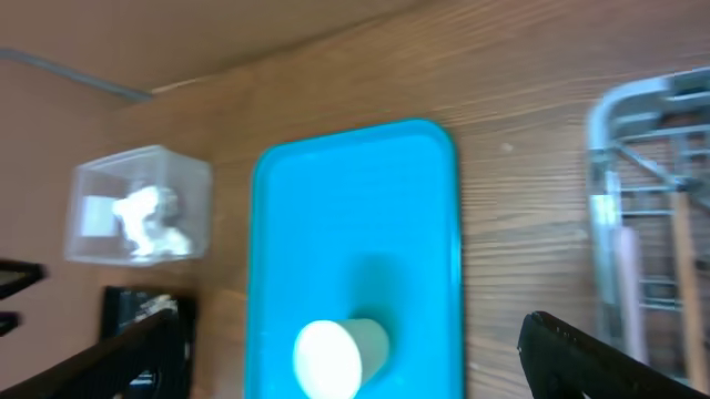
To aim at the small cup, where should the TCP go, across and up or down? Round it. Say it as you would aloud. one centimetre left, twenty centimetres down
What is the forward (approach-axis) distance from the jaw tips to the small cup? Round it. Say it as you would aloud. seventeen centimetres
